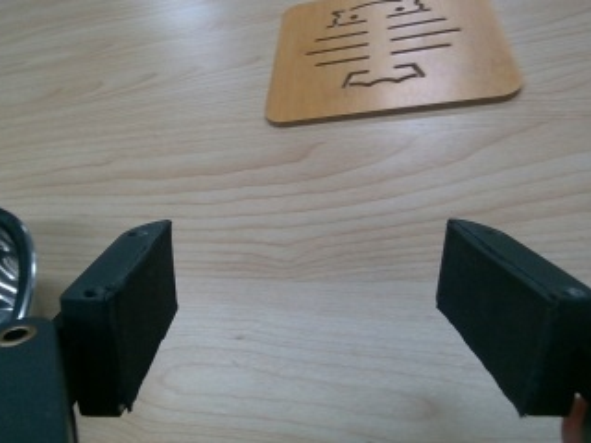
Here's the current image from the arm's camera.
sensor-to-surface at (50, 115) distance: 31cm
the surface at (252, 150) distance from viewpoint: 23cm
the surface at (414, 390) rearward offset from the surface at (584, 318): 7cm
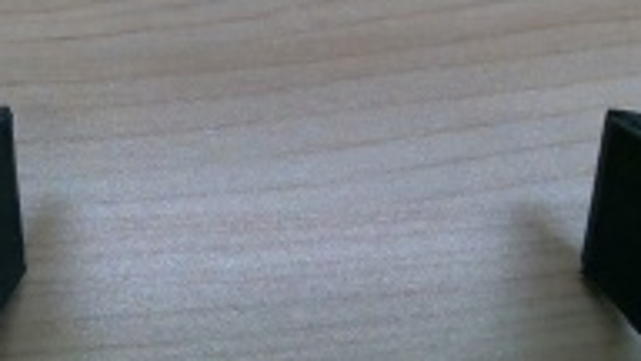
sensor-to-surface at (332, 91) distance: 13cm
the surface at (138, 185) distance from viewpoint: 12cm
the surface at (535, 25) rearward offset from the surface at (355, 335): 3cm
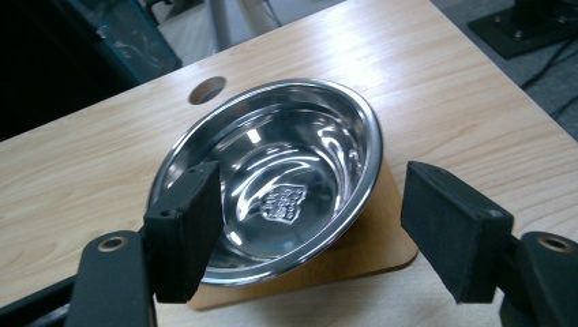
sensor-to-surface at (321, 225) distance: 17cm
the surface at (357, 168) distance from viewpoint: 16cm
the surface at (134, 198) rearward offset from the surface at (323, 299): 11cm
